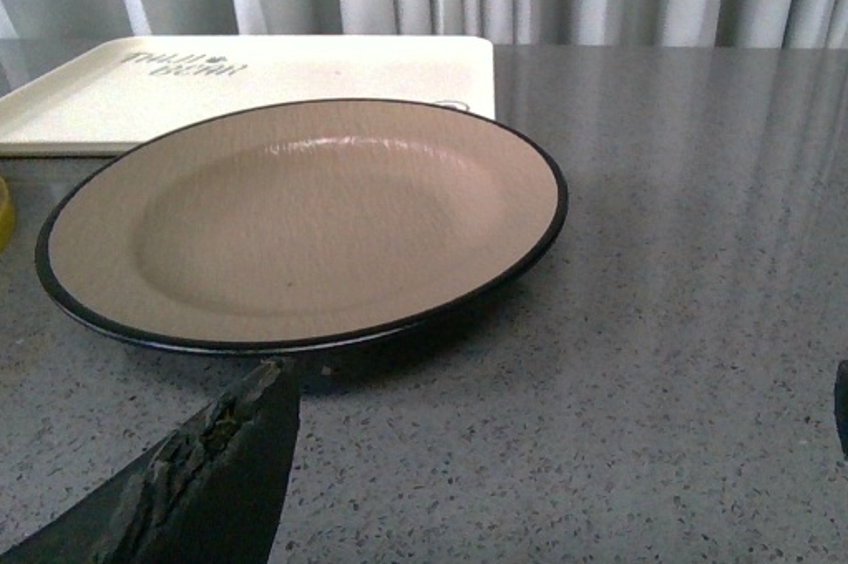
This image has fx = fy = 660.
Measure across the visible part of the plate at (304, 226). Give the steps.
Actual size ≈ 21.3 cm
Edge pixels: (37, 260), (566, 194)
Apparent size = sqrt((566 - 37)^2 + (260 - 194)^2) = 533 px
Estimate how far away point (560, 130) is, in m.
0.500
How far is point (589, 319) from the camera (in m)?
0.298
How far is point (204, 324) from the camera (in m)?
0.227
